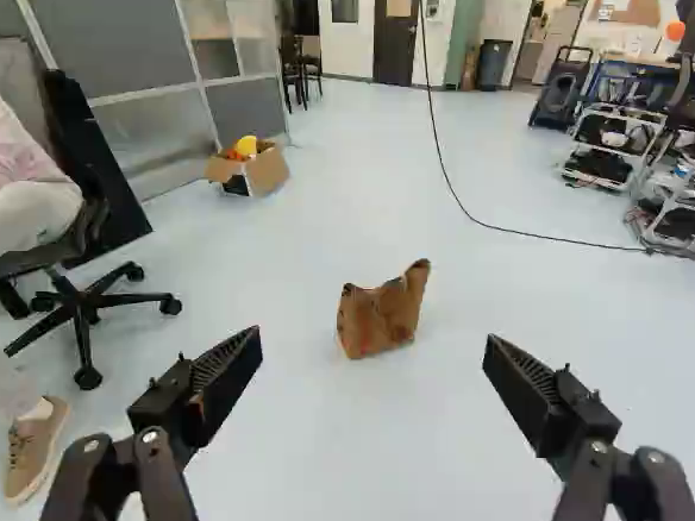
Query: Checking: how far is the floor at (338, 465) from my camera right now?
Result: That's 0.82m.
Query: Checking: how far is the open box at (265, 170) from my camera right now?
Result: That's 2.21m.
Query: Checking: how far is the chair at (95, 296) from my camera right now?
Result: That's 1.23m.
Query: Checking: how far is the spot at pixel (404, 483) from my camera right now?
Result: That's 0.77m.
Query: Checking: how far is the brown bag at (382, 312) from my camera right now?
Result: That's 1.04m.
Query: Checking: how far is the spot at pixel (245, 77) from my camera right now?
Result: That's 2.49m.
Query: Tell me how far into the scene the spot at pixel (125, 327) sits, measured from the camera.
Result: It's about 1.30m away.
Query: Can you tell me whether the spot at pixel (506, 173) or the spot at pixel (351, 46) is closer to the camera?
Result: The closer one is the spot at pixel (506, 173).
